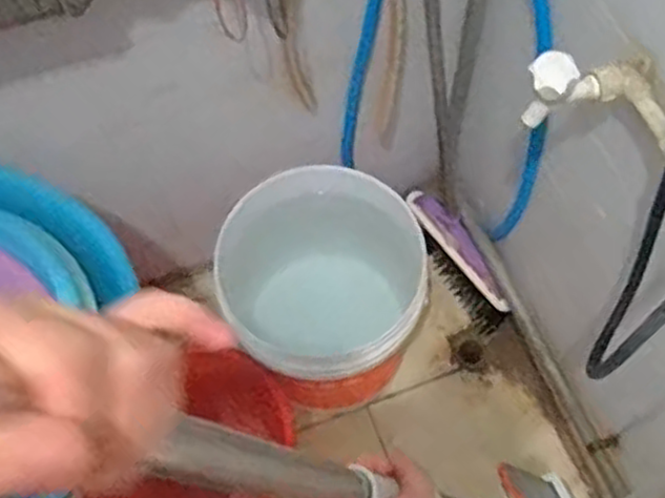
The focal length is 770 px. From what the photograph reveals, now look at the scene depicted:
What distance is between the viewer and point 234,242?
1211 millimetres

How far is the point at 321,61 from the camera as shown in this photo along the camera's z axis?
1.13 m

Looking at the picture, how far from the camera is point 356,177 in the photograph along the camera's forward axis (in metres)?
1.17

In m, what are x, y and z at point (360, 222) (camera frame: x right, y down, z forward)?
(0.047, -0.043, 1.221)

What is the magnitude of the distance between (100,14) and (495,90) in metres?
0.56

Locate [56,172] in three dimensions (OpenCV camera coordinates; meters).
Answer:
(-0.382, -0.107, 1.118)

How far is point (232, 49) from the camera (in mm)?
1013

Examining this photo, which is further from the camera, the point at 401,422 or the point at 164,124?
the point at 401,422

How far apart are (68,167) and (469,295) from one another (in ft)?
2.40

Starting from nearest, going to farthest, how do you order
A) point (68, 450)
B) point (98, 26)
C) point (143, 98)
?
point (68, 450) → point (98, 26) → point (143, 98)

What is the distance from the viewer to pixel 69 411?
234 millimetres

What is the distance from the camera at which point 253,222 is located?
119.4cm

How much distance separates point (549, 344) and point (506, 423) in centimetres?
21.2

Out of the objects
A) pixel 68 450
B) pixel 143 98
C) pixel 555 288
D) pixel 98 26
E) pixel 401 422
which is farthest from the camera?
pixel 401 422

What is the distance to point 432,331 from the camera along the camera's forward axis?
1.42 metres

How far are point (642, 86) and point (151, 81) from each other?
24.21 inches

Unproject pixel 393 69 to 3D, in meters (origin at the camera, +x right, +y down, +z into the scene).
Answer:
(0.089, -0.256, 1.102)

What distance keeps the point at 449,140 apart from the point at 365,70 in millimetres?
196

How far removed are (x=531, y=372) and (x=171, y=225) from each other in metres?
0.67

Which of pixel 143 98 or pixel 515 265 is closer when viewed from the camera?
pixel 143 98

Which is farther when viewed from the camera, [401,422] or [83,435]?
[401,422]

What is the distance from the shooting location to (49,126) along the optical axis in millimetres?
1055

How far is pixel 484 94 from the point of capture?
1158mm
